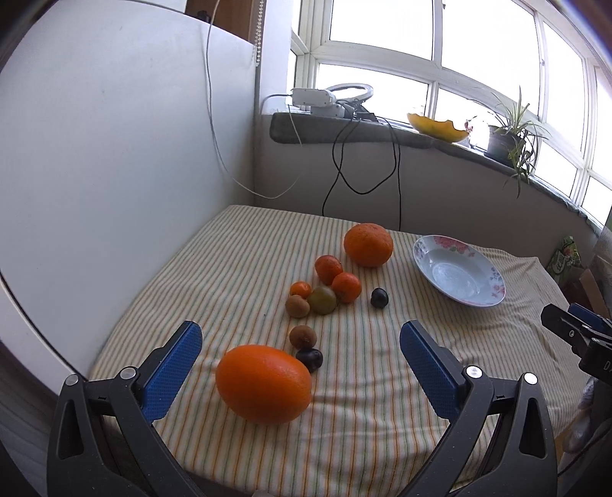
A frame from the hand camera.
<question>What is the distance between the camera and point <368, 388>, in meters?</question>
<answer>0.183 m</answer>
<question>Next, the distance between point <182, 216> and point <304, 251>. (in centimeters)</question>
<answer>20.4 cm</answer>
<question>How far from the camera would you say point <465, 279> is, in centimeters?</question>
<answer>31.2 cm</answer>
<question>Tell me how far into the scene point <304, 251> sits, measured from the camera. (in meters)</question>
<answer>0.359 m</answer>
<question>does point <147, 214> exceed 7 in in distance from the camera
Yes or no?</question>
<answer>yes</answer>
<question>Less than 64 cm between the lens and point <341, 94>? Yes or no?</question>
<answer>no</answer>
